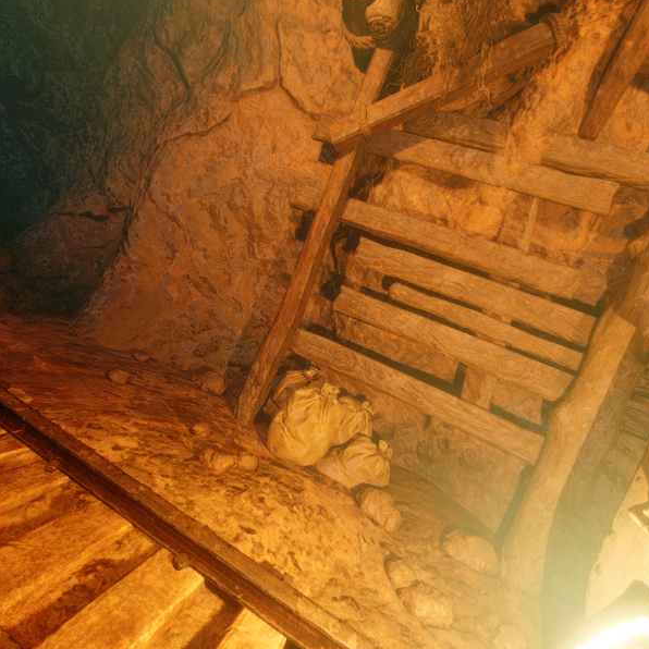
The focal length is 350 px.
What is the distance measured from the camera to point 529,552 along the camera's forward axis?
8.21ft

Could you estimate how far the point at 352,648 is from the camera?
4.34 ft

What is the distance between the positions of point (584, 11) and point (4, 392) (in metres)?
4.51

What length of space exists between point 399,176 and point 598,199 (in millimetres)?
1635

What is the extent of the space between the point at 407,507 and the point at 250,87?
181 inches

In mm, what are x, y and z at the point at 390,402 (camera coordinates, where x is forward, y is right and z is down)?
(3741, 712, 841)

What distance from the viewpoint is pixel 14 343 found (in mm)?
3054

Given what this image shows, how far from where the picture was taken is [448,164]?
10.1 feet

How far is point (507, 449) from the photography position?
282 cm

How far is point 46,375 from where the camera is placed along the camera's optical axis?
110 inches

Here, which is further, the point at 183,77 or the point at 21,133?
the point at 21,133

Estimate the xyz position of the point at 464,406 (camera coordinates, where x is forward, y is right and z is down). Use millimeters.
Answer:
(2928, 1187, 697)

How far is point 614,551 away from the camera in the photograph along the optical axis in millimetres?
1171

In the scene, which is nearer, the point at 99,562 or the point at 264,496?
the point at 99,562

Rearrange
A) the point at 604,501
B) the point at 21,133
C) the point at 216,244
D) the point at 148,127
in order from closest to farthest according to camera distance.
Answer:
the point at 604,501, the point at 216,244, the point at 148,127, the point at 21,133

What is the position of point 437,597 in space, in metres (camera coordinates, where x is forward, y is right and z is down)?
(2.01, 0.66, 1.59)

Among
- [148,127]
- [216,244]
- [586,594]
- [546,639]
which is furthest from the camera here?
[148,127]

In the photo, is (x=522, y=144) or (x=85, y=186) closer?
(x=522, y=144)

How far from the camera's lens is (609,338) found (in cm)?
246

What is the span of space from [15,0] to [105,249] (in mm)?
4270

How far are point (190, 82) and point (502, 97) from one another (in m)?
3.63

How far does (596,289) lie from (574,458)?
57.2 inches

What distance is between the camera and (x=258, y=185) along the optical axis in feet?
13.1
